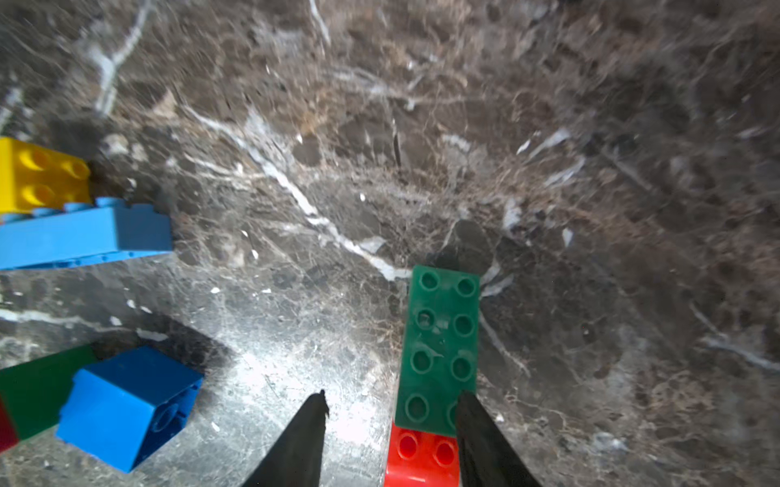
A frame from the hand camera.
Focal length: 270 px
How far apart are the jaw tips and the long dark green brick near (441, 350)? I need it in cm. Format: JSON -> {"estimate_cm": 3.2}
